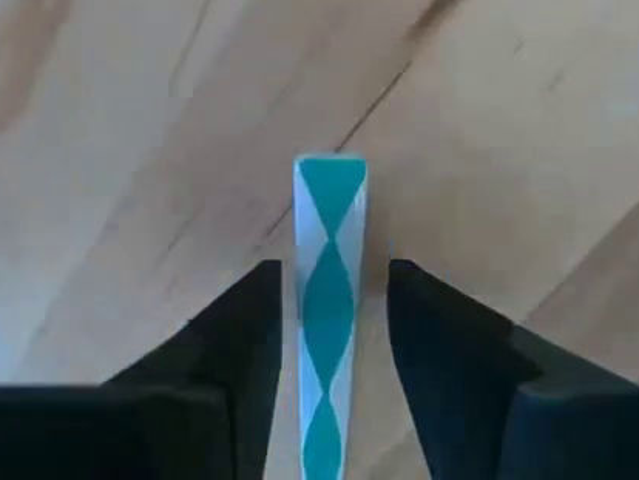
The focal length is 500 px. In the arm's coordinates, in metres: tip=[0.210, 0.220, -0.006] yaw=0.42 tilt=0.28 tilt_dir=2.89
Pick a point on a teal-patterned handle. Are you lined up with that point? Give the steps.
Teal-patterned handle: at (329, 295)
Spot straight below the gripper: (337, 287)
Error right in the picture ≈ -0.001 m
Error up in the picture ≈ -0.001 m
Picture right, in the arm's axes = (cos(yaw), sin(yaw)) = (cos(0.42), sin(0.42)) = (0.913, 0.408)
Picture up, in the arm's axes = (-sin(yaw), cos(yaw)) = (-0.408, 0.913)
Move = error right * picture right + error up * picture up = -0.001 * (0.913, 0.408) + (-0.001) * (-0.408, 0.913) = (-0.001, -0.001) m
Goal = tip + move = (0.210, 0.220) + (-0.001, -0.001) = (0.209, 0.219) m
Length of the move = sqrt((-0.001)^2 + (-0.001)^2) = 0.001 m
Lined up (within 0.02 m)? 0.001 < 0.02, so yes
